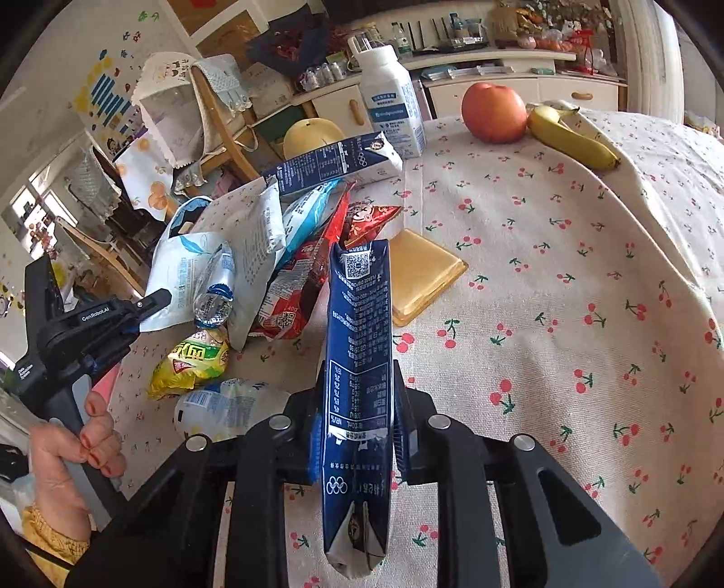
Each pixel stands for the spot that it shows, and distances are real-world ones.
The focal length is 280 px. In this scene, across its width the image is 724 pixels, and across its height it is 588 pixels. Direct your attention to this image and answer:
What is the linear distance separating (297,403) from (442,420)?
4.7cm

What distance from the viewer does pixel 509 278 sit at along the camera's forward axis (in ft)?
0.514

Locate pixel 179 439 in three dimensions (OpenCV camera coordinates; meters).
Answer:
(-0.150, 0.114, 0.169)

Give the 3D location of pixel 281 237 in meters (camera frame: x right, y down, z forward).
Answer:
(-0.054, -0.041, 0.175)

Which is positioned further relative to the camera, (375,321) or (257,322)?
(257,322)

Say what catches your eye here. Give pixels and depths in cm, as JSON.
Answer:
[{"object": "banana", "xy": [570, 136], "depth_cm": 17.8}, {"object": "flattened dark blue milk carton", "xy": [360, 335], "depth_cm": 10.9}, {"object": "gold box", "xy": [421, 276], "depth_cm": 17.0}, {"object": "yellow-green packet", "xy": [190, 362], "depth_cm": 15.3}, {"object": "white milk bottle", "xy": [394, 104], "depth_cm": 23.5}, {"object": "yellow pear", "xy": [312, 134], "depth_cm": 28.4}]

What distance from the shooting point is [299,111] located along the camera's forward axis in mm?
1189

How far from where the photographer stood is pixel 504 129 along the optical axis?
230 millimetres

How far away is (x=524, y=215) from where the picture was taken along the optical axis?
0.593 ft

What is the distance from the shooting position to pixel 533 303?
14.1cm

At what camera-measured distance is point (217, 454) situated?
0.203 ft

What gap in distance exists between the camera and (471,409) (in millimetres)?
123

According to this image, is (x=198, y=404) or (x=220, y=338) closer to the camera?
(x=198, y=404)

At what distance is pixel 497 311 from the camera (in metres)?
0.148

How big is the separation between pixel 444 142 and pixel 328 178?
0.518ft

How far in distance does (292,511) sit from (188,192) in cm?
165.3

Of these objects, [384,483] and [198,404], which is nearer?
[384,483]

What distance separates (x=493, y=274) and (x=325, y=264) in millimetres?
105
